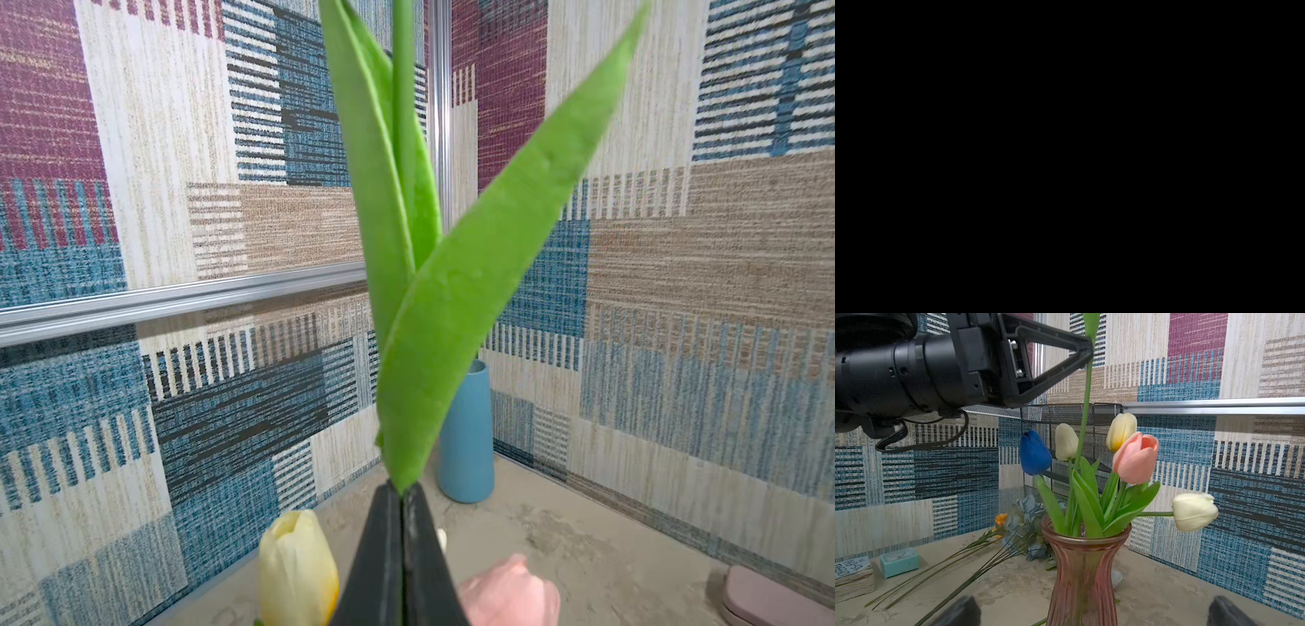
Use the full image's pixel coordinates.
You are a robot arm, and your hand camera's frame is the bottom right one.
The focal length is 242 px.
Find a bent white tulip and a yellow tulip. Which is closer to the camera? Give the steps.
Bent white tulip: at (1195, 511), depth ≈ 23.2 cm
Yellow tulip: at (1121, 430), depth ≈ 27.1 cm
Depths: 23.2 < 27.1
Answer: bent white tulip
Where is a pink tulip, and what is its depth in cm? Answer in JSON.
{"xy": [1136, 457], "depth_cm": 18.2}
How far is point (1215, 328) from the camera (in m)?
0.542
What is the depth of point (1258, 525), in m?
0.534
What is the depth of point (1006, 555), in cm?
62.0
